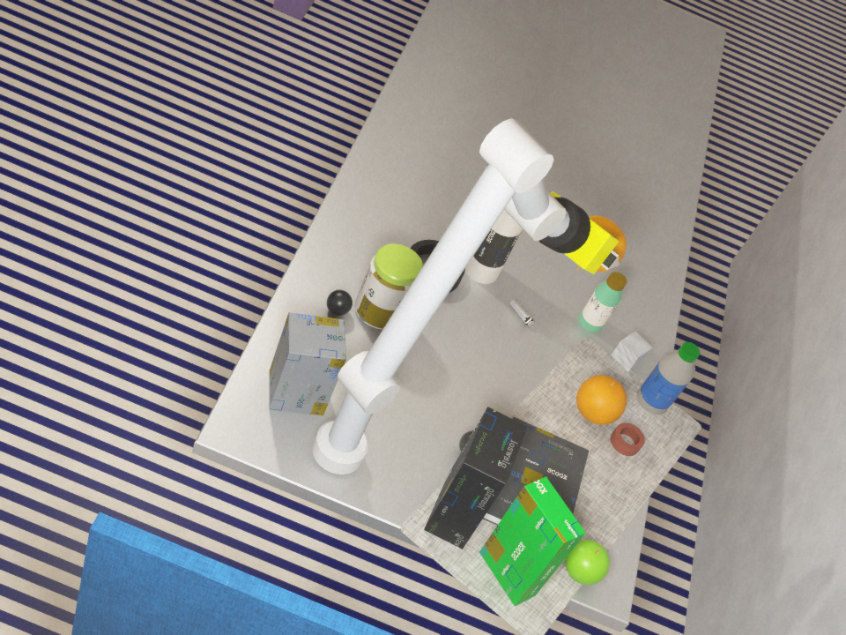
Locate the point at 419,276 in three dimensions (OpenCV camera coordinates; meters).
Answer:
(-0.004, -0.049, 1.389)

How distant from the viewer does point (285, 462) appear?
5.219ft

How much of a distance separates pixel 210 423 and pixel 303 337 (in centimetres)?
17.9

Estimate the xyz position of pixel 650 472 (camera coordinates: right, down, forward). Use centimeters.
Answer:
(34.7, 23.6, 177.4)

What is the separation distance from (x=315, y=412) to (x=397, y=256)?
0.876 feet

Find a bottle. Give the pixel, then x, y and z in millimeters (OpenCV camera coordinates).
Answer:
(603,302), at (291, -23, 1881)

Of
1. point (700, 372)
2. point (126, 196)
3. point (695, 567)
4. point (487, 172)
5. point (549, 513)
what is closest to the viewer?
point (487, 172)

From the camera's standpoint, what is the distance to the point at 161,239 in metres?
2.612

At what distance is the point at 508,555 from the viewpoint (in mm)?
1534

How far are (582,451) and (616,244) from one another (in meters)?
0.333

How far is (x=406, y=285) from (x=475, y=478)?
1.191ft

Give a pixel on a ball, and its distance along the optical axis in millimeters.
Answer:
(339, 302), 1758 millimeters

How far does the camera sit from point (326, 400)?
1.631m

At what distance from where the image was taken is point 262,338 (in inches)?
67.55

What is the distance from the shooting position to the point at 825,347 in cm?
225.8

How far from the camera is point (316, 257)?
185.3 cm

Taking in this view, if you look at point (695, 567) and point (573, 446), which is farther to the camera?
point (695, 567)

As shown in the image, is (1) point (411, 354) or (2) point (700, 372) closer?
(1) point (411, 354)

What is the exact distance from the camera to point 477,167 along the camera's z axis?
211.3cm
